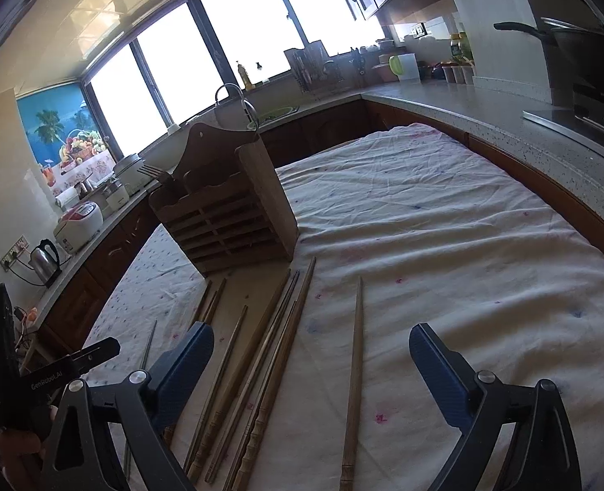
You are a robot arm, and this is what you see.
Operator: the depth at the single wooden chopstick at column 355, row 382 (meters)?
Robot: Around 0.151 m
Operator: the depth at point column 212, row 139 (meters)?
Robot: Around 0.276 m
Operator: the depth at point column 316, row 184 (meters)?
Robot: Around 0.437 m
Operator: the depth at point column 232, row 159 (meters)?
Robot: Around 0.284 m
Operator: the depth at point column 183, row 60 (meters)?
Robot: Around 1.504 m
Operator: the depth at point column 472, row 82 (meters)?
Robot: Around 0.618 m
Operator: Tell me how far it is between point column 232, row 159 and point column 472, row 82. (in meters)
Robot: Around 0.923 m
